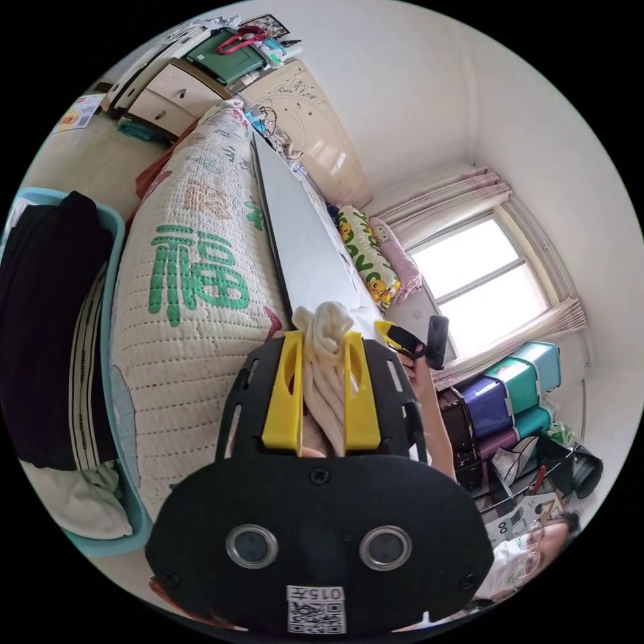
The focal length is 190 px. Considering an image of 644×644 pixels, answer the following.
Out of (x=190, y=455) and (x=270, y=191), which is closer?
(x=190, y=455)

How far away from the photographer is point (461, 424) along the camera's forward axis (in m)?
1.298

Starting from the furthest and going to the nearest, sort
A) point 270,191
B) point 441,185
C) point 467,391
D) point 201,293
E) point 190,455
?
1. point 441,185
2. point 467,391
3. point 270,191
4. point 201,293
5. point 190,455

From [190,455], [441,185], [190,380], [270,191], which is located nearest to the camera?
[190,455]

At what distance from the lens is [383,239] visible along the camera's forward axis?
6.596ft

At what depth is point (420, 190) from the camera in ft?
7.180

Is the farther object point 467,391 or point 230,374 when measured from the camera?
point 467,391

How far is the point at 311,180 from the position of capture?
1993 mm

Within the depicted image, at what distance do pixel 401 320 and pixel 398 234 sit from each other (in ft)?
4.089

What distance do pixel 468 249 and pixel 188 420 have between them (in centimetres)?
340.4

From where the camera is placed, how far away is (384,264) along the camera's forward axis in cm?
182.7

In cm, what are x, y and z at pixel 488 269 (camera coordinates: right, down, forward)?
(245.7, -88.3, 208.0)

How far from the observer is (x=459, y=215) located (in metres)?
2.019

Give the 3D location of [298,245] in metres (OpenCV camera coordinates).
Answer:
(-0.061, -0.196, 0.419)

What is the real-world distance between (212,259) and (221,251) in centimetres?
2.4

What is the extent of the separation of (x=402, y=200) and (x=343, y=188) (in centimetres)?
91.9

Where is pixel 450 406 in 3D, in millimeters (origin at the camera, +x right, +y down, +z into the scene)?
(1138, 696, 1385)

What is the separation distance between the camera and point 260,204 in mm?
384

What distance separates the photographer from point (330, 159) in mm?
1815

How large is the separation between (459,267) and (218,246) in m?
3.126

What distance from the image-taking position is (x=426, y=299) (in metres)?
2.268

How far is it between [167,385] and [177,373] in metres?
0.013

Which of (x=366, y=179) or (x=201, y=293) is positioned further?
(x=366, y=179)
